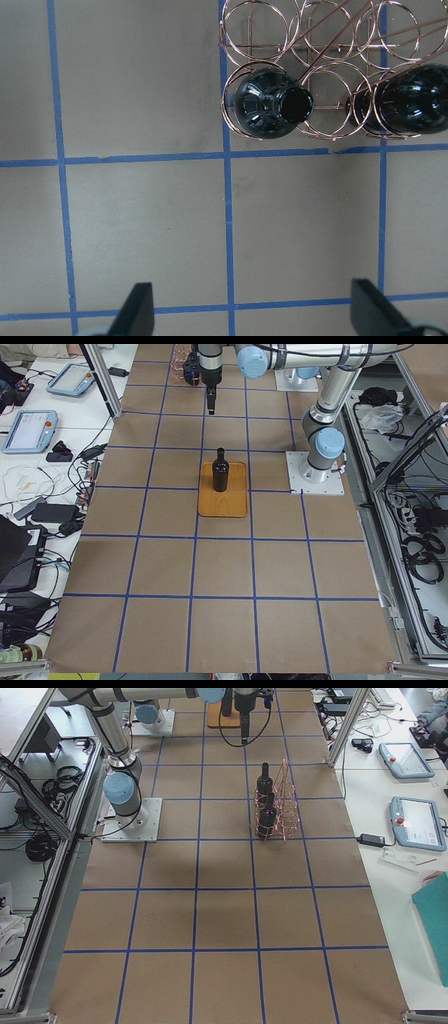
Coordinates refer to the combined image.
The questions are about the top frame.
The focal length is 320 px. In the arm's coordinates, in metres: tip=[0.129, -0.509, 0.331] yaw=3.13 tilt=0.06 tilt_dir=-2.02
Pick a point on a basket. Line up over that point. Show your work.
Basket: pixel (329, 41)
Spot straight below the gripper: (229, 198)
Error right in the picture ≈ 0.151 m
Error up in the picture ≈ 0.228 m
Picture right, in the arm's axes = (cos(yaw), sin(yaw)) = (cos(3.13), sin(3.13)) = (-1.000, 0.012)
Picture up, in the arm's axes = (-sin(yaw), cos(yaw)) = (-0.012, -1.000)
Move = error right · picture right + error up · picture up = 0.151 · (-1.000, 0.012) + 0.228 · (-0.012, -1.000) = (-0.154, -0.226) m
New position = tip + move = (0.129, -0.509) + (-0.154, -0.226) = (-0.025, -0.735) m
Distance to move = √((-0.154)² + (-0.226)²) = 0.273 m
Lined up before moving (within 0.02 m)? 0.273 ≥ 0.02, so no
